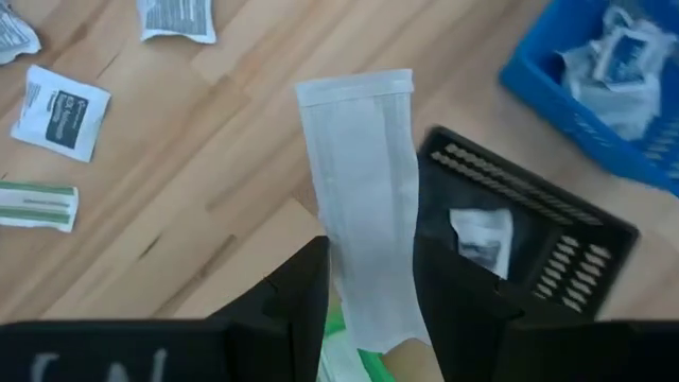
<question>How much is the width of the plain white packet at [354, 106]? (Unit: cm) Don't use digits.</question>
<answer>Three centimetres</answer>
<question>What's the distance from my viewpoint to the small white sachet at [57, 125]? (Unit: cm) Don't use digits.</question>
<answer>Twenty-four centimetres</answer>
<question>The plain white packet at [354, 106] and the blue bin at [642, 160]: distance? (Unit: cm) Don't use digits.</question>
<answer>Twenty-two centimetres</answer>
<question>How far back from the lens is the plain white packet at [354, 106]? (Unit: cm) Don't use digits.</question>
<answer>Ten centimetres</answer>
